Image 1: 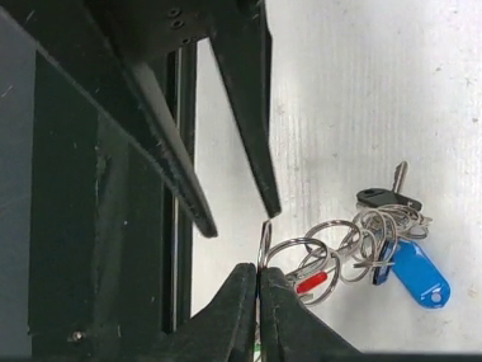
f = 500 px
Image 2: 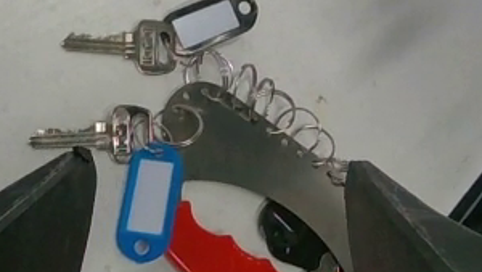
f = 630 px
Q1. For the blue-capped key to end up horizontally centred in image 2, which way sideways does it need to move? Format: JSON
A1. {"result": "right"}

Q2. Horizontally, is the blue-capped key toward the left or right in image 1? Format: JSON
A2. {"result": "right"}

